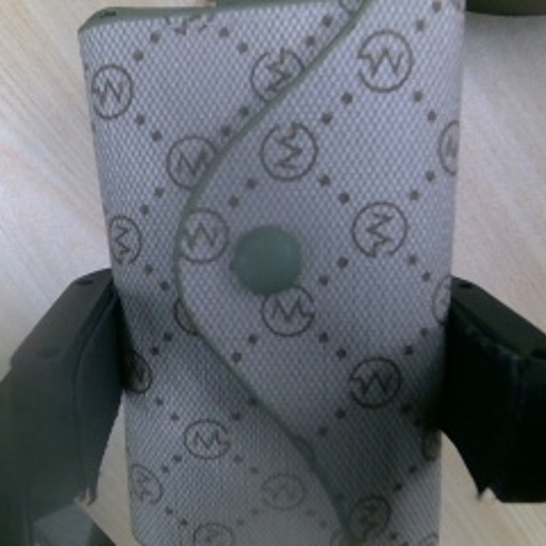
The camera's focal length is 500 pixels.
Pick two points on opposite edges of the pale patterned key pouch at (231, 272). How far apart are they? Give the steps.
True size ≈ 5.2 cm
Opposite edges: (114, 272), (449, 272)
Apparent size = 449 - 114 = 335 px
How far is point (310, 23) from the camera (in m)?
0.065
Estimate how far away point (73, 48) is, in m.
0.144
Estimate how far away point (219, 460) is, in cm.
8.2
